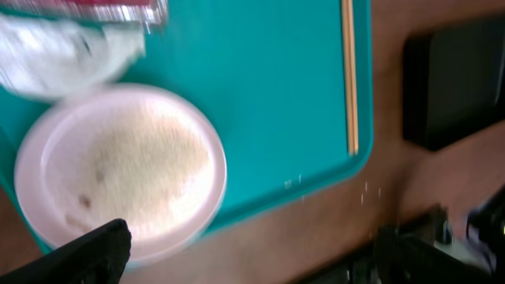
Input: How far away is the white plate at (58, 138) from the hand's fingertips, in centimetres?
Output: 22.0
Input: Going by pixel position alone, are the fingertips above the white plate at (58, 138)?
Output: no
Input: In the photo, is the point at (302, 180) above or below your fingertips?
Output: above
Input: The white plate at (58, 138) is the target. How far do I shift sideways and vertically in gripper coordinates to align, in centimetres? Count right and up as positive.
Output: [-17.3, -2.4]
